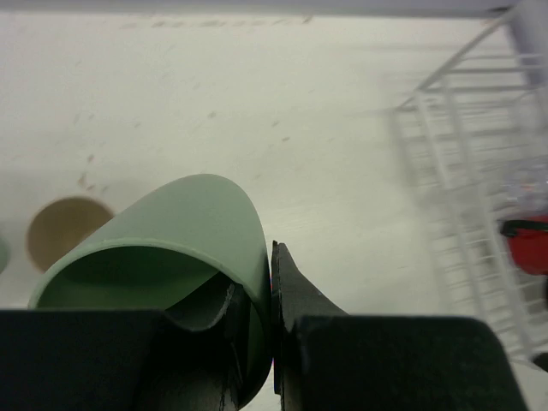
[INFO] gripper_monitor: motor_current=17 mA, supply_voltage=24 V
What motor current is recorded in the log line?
The recorded motor current is 17 mA.

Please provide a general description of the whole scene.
A dark gripper holds a tilted pale green cup above a white surface that bears scattered marks. A round beige object lies to the left, and a white wire rack holding a red item stands on the right.

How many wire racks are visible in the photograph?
One wire rack

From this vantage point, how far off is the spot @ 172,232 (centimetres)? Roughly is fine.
10 cm

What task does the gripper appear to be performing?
Picking up or moving a cup

